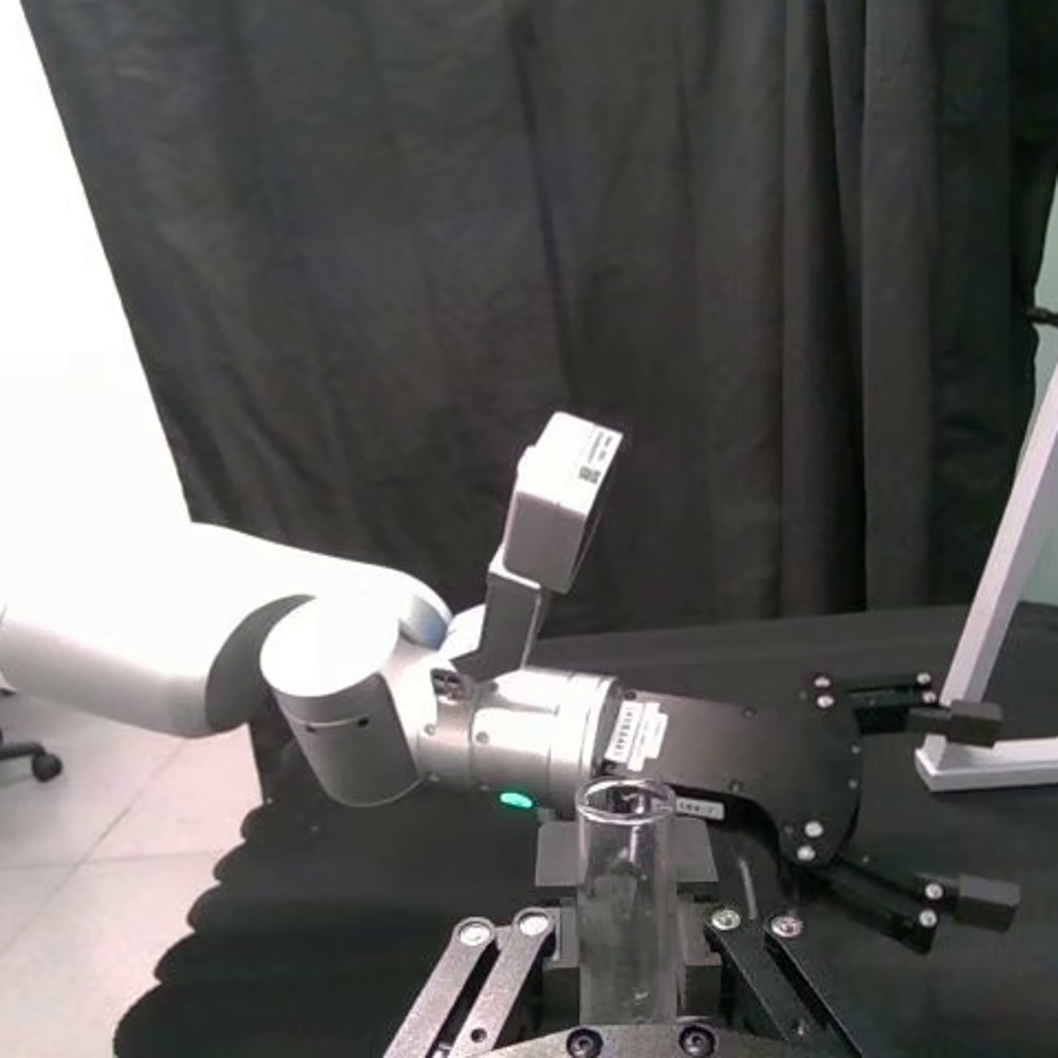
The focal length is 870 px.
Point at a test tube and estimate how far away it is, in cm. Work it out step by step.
Pixel: (629, 926)
Opposite edges: (577, 902), (674, 900)
Size in pixels = sqrt((674 - 577)**2 + (902 - 900)**2) = 97 px
Real size ~ 1.7 cm
Distance from the camera = focal length * real size / size in pixels = 870 * 1.7 / 97 = 15.2 cm
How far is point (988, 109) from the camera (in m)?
0.73
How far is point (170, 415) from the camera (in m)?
1.30
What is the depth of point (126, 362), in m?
2.02
